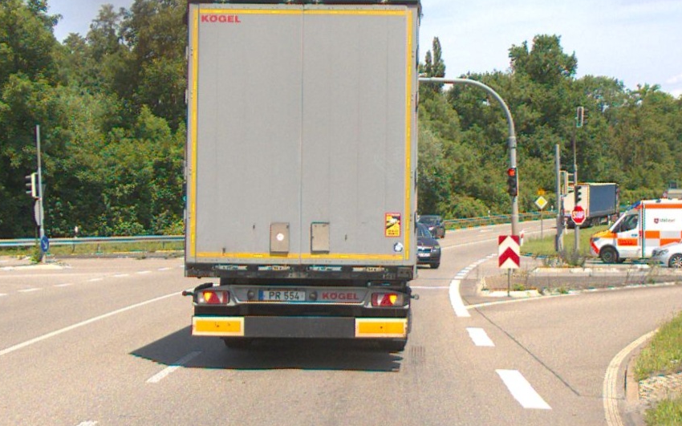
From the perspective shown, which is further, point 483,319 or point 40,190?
point 40,190

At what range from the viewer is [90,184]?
230 feet

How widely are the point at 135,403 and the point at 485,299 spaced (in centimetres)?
1784

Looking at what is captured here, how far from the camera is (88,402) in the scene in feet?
37.9

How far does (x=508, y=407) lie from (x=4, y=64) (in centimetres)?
5778

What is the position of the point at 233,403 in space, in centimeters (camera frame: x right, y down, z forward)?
(-98, 164, 1167)

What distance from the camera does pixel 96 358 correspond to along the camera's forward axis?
15.5 meters

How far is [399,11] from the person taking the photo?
13997 millimetres

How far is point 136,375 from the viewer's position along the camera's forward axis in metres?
13.8

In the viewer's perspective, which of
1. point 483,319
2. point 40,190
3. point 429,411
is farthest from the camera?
point 40,190

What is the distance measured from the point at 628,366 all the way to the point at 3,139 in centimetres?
6274

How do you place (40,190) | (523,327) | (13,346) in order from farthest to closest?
(40,190) > (523,327) > (13,346)

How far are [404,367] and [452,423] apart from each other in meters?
3.99

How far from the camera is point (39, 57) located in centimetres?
6764

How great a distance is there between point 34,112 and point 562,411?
187ft

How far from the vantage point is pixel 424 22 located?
14.2 m

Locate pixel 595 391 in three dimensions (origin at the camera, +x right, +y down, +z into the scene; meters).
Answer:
(2.54, 1.70, 12.89)

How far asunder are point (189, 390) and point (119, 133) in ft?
212

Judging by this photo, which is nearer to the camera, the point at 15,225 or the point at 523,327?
the point at 523,327

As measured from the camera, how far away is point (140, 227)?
72.1m

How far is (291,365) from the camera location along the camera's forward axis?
48.2 feet

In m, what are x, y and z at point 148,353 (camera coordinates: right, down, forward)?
(-2.40, 1.67, 16.16)

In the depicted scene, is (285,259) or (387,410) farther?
(285,259)
